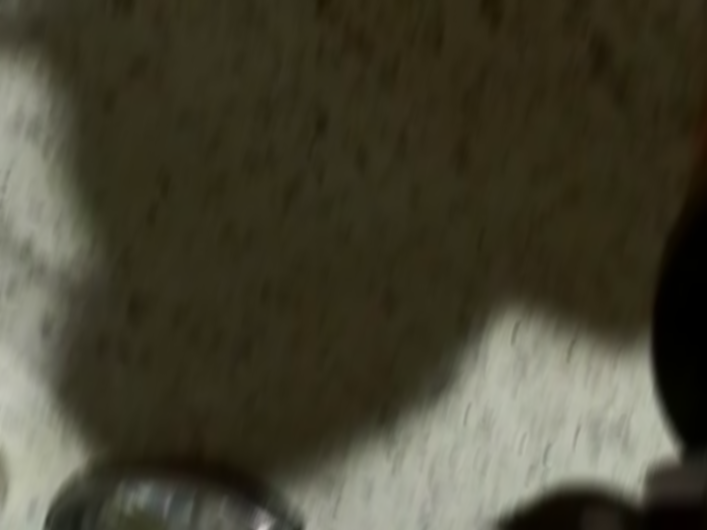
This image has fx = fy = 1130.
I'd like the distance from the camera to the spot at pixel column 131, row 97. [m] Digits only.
0.428
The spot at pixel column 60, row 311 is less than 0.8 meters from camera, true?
Yes.
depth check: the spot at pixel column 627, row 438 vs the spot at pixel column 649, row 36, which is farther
spot at pixel column 627, row 438
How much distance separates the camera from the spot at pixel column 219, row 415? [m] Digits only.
0.481
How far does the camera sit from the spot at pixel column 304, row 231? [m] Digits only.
0.430
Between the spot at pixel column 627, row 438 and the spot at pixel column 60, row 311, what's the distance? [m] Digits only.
0.233
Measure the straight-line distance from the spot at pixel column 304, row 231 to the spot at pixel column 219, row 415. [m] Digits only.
0.098
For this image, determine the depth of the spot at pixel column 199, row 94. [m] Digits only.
0.419
